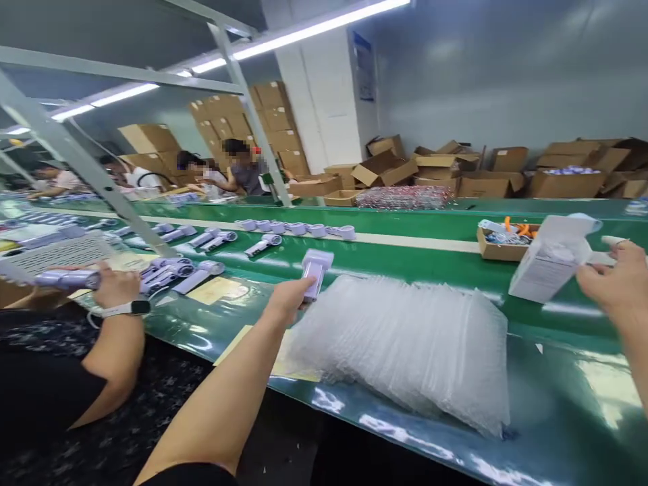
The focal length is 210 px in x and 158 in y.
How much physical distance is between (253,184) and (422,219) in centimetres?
174.6

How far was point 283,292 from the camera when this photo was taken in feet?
1.20

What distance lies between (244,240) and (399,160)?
8.448 ft

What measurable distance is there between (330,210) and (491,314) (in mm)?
1095

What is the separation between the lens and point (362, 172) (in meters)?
2.85

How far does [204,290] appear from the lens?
0.71 meters

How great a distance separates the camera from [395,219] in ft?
3.79

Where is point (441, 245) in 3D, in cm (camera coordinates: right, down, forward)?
(41.5, 1.3, 69.6)

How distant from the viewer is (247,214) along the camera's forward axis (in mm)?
1943

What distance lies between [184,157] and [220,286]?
2212 millimetres

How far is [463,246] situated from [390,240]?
25.6 cm

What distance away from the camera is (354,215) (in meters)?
1.24

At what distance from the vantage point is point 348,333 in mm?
349

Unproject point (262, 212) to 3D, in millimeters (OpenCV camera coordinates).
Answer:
(-478, -318, 1783)

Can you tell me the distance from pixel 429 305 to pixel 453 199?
992mm

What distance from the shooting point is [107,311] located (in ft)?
1.78

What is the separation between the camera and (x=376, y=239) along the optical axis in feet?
2.68

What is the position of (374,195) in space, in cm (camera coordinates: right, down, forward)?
(28.9, -35.1, 115.8)
